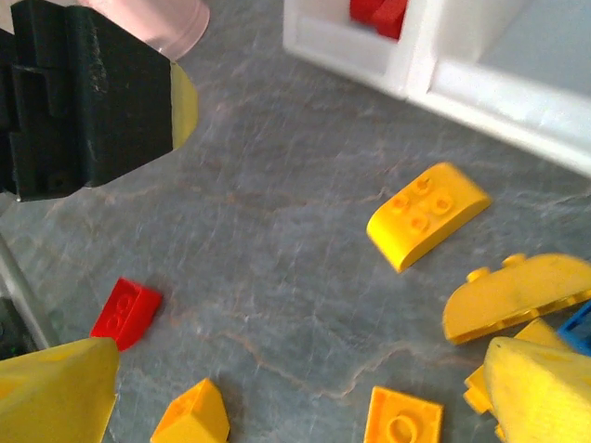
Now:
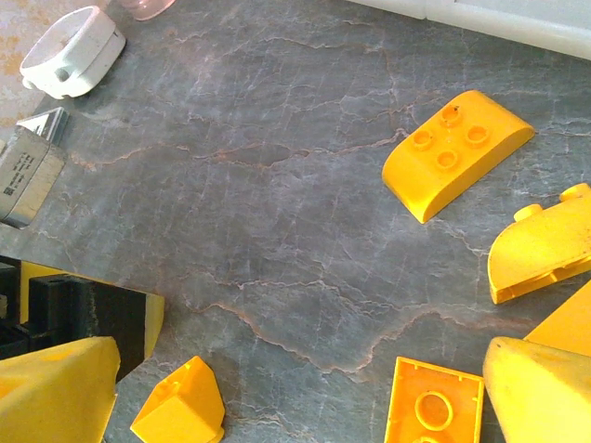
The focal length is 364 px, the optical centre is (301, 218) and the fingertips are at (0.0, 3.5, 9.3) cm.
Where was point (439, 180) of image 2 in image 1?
[413, 239]
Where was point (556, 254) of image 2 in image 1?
[496, 311]
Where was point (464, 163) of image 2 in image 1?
[432, 227]
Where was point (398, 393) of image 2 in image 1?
[373, 417]
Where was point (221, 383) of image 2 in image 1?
[227, 403]
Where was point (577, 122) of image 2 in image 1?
[525, 194]
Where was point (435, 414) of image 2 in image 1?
[402, 435]
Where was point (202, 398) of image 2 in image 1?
[211, 416]
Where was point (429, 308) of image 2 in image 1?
[402, 345]
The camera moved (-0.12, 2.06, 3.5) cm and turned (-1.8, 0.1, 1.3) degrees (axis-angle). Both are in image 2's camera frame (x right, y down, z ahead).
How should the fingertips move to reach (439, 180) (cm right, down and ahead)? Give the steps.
In image 1: (413, 239)
Lens distortion: small
Without the rotation = (413, 239) rotated by (1.8, -0.1, -1.3) degrees = (412, 225)
Parallax in y = 225 − 180 = 45 px
Pixels from centre = 225 − 218 = 7 px
Depth = (focal length × move down − pixels from centre × move ahead) ÷ parallax = (364 × 2.06 − 7 × 3.5) ÷ 45 = (749.84 − 24.5) ÷ 45 = 725.34 ÷ 45 = 16.1 cm
Right of the camera = (x − centre x) × depth ÷ focal length = (439 − 301) × 16.1 ÷ 364 = 6.1 cm
Down from the camera = (y − centre y) × depth ÷ focal length = (180 − 218) × 16.1 ÷ 364 = -1.7 cm
From the fingertips = (right, down, depth) − fingertips = (6.1, -1.7, 16.1) − (0.0, 3.5, 9.3) = (6.1, -5.2, 6.8) cm
Would closing now pinch that exact spot? no
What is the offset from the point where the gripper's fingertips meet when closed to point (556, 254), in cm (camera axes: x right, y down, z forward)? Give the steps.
In image 1: (496, 311)
Lens distortion: small
Without the rotation = (496, 311) rotated by (1.8, -0.1, -1.3) degrees = (496, 294)
Parallax in x = 496 − 556 = -60 px
Pixels from centre = 496 − 301 = 195 px
Depth = (focal length × move right − pixels from centre × move ahead) ÷ parallax = (364 × (-0.12) − 195 × 3.5) ÷ (-60) = (-43.68 − 682.5) ÷ (-60) = -726.18 ÷ (-60) = 12.1 cm
Right of the camera = (x − centre x) × depth ÷ focal length = (556 − 301) × 12.1 ÷ 364 = 8.5 cm
Down from the camera = (y − centre y) × depth ÷ focal length = (254 − 218) × 12.1 ÷ 364 = 1.2 cm
From the fingertips = (right, down, depth) − fingertips = (8.5, 1.2, 12.1) − (0.0, 3.5, 9.3) = (8.5, -2.3, 2.8) cm
Would closing now pinch that exact spot? no
